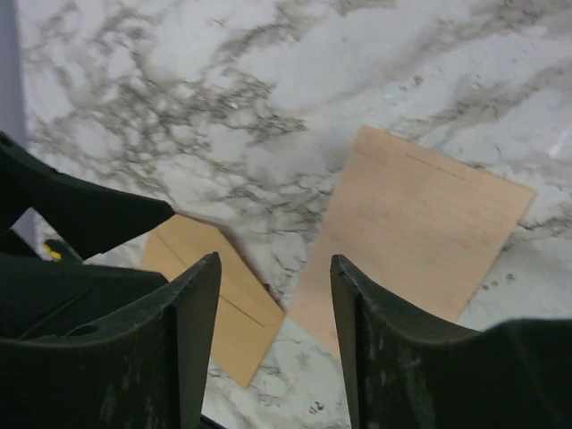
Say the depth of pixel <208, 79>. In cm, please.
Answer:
38.5 centimetres.
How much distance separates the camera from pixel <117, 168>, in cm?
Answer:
48.8 centimetres.
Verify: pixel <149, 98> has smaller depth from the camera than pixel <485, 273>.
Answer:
No.
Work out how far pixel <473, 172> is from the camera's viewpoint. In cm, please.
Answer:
26.7 centimetres.
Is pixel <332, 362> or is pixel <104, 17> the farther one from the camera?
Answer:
Pixel <104, 17>.
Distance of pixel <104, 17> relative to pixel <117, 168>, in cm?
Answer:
20.0 centimetres.
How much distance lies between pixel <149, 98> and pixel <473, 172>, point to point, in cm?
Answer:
37.7 centimetres.
